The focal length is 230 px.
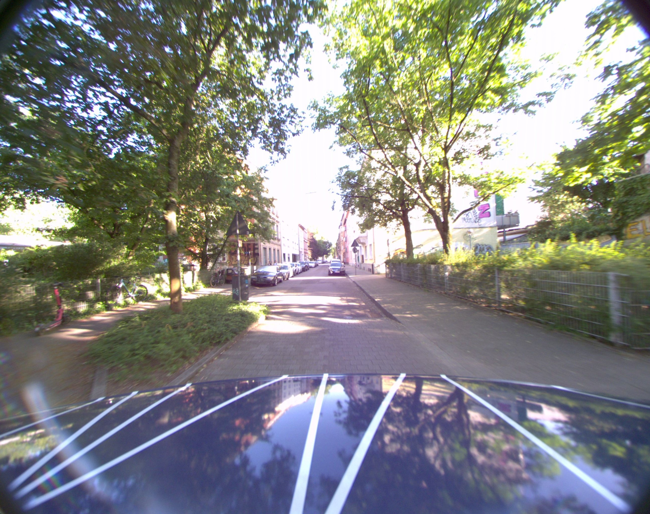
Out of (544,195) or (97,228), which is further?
(544,195)

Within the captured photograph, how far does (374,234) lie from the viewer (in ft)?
71.0

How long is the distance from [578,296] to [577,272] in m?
0.73

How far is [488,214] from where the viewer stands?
20895 mm

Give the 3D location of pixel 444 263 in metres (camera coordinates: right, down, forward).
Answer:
(4.53, 0.16, 8.75)

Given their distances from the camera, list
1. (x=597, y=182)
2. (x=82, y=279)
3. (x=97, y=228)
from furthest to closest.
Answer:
(x=597, y=182)
(x=97, y=228)
(x=82, y=279)

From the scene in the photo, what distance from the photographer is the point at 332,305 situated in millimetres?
8982

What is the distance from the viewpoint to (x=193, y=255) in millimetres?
18404

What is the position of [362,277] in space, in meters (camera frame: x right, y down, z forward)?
(3.11, 1.58, 19.62)

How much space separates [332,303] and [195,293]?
27.8ft

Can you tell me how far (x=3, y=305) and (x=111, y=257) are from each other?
4.20m

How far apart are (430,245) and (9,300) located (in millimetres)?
23562

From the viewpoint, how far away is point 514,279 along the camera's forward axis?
5.22 metres

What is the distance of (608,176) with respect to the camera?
59.8 feet

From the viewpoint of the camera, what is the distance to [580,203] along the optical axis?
2015 cm

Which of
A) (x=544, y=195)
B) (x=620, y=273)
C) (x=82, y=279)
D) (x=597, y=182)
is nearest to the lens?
(x=620, y=273)

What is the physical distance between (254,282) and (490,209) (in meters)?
21.5

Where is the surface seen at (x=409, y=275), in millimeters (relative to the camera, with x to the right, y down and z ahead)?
(4723, 914, 13011)

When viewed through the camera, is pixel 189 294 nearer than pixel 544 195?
Yes

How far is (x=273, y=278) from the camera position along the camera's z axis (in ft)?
51.7

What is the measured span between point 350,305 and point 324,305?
1.02 metres

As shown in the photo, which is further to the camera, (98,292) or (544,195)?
(544,195)

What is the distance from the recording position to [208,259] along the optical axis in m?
19.7
